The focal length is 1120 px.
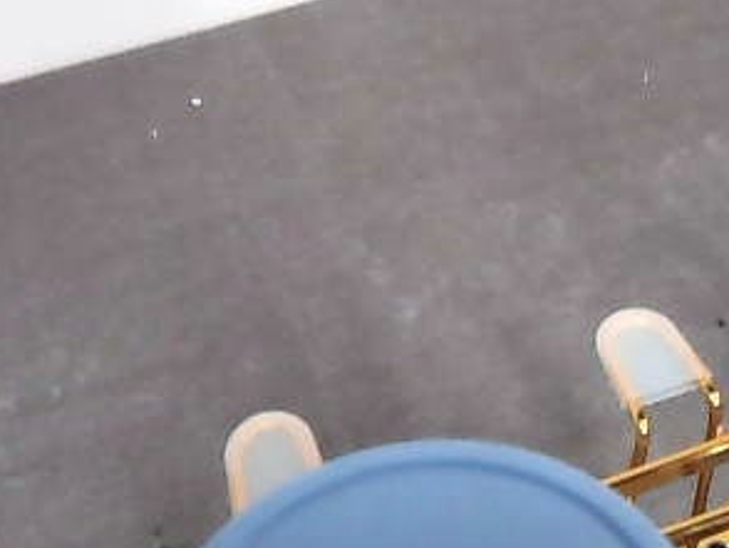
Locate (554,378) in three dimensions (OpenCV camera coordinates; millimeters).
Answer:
(75, 41, 439)

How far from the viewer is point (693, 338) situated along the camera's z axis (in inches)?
17.58

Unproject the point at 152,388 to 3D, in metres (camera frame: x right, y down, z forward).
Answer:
(-0.085, 0.046, 0.457)

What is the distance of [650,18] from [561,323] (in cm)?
22.2

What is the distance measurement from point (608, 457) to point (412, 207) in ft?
0.530

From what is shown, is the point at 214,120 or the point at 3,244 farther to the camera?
the point at 214,120

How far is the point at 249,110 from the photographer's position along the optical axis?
580 millimetres

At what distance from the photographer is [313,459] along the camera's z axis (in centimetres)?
23.9

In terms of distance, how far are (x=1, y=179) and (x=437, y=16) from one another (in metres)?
0.242

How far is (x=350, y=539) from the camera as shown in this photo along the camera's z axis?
11.2 cm

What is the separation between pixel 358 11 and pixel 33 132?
18.4cm

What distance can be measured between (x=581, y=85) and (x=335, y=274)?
6.73 inches

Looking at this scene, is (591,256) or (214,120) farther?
(214,120)

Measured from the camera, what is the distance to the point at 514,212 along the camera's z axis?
508 millimetres

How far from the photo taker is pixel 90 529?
16.24 inches

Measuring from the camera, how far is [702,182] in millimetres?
510

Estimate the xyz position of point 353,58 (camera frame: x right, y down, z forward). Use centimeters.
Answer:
(-0.5, -11.3, 60.4)

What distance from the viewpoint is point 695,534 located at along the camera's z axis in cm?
19.0

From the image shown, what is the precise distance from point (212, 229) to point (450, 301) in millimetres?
119

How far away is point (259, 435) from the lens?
248 millimetres

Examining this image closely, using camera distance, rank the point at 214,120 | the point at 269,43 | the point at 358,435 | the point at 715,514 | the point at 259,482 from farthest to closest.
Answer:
1. the point at 269,43
2. the point at 214,120
3. the point at 358,435
4. the point at 259,482
5. the point at 715,514

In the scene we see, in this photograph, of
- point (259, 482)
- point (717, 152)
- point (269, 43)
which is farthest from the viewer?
point (269, 43)

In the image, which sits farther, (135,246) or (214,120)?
(214,120)
